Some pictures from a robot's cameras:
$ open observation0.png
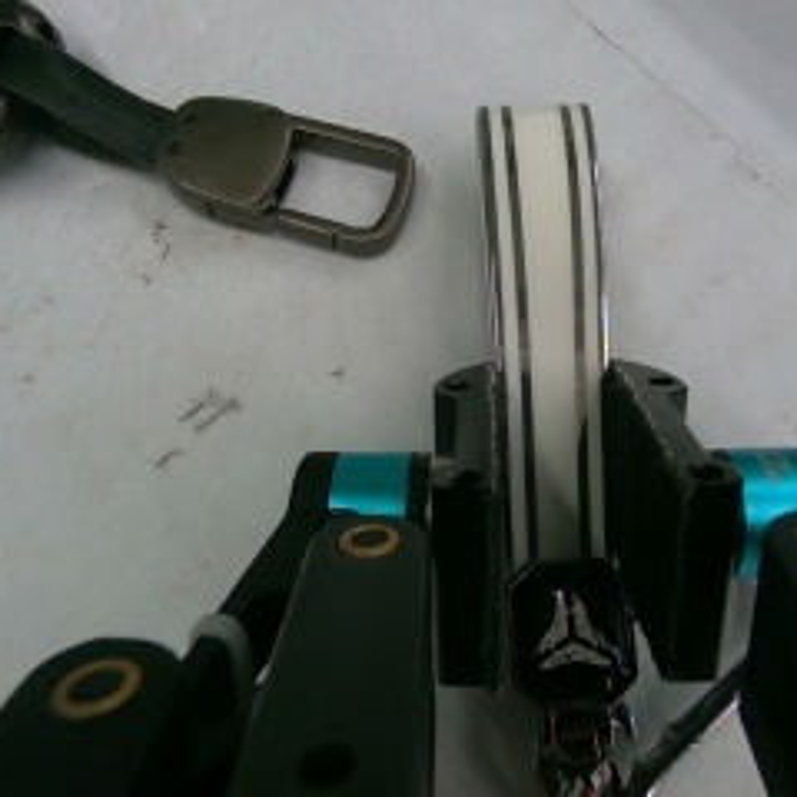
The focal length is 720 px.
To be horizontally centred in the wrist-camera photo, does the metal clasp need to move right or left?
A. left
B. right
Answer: B.
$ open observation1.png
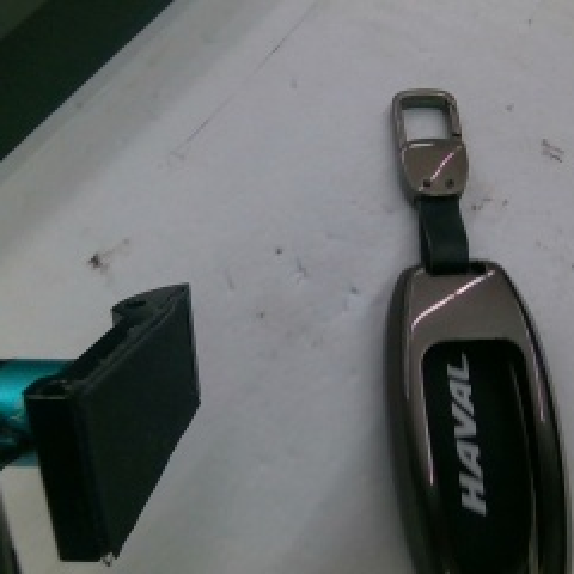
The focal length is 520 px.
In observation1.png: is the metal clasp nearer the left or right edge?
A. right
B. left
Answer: A.
